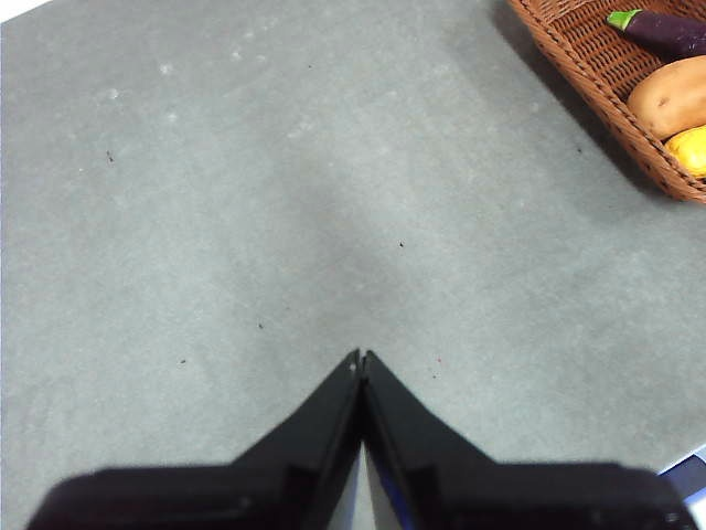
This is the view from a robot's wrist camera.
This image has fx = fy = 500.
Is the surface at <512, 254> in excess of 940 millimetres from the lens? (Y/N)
N
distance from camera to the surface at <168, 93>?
562 millimetres
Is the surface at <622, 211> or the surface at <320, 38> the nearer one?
the surface at <622, 211>
